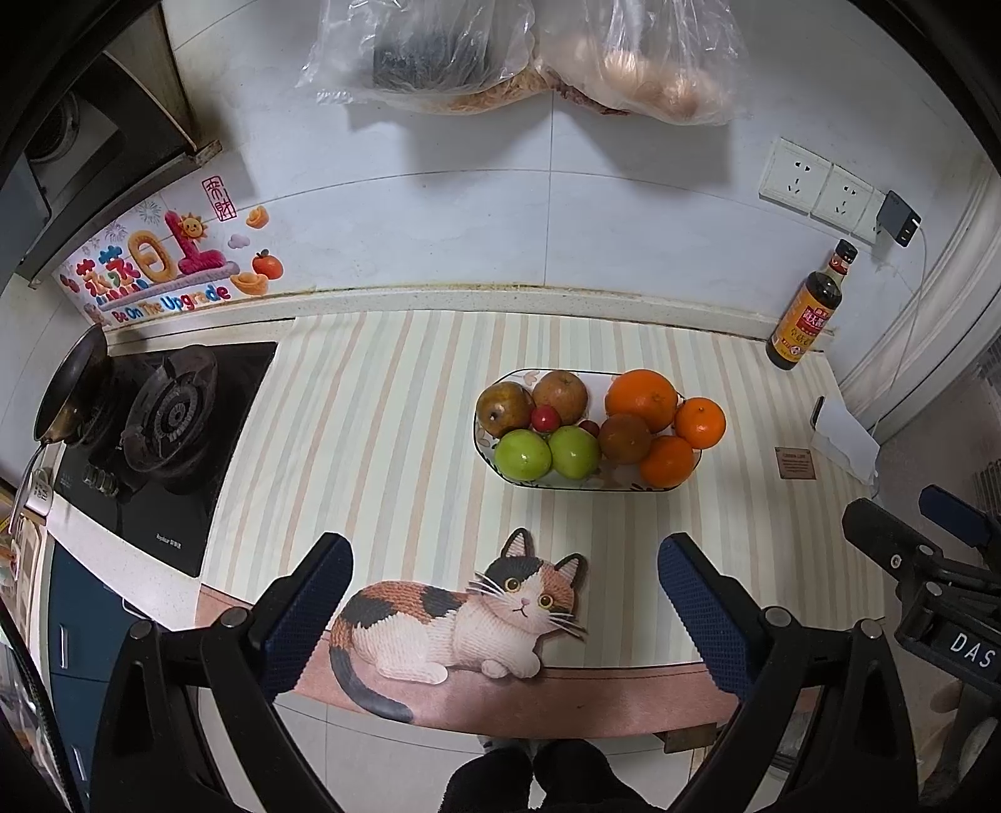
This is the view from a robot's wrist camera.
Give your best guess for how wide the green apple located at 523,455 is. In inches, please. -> 2.3in.
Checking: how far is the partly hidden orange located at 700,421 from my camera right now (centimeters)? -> 38.0cm.
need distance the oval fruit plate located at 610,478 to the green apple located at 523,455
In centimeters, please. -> 11.0cm.
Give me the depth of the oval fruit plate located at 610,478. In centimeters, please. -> 41.5cm.
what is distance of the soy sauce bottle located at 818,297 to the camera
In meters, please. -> 0.378m.
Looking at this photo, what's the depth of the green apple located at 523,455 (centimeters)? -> 38.0cm.
